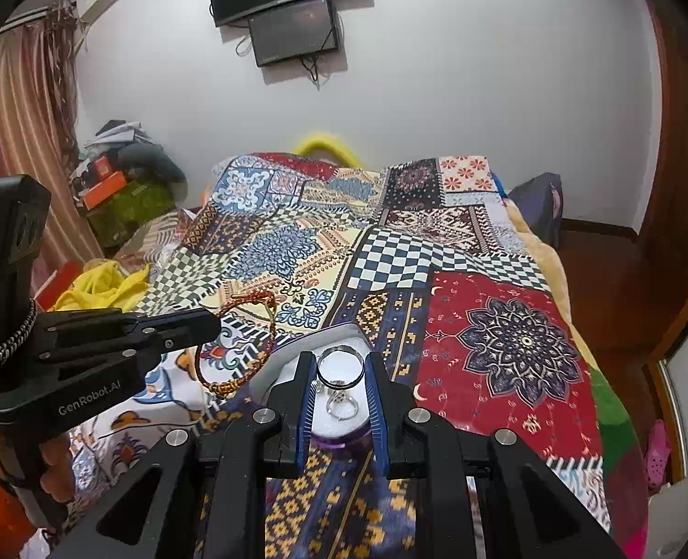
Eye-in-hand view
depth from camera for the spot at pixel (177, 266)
19.5 in

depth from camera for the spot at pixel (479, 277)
11.4 in

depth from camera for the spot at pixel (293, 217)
22.4 in

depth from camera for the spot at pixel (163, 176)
55.6 in

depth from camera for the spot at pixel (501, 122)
42.3 in

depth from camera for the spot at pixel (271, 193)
23.9 in

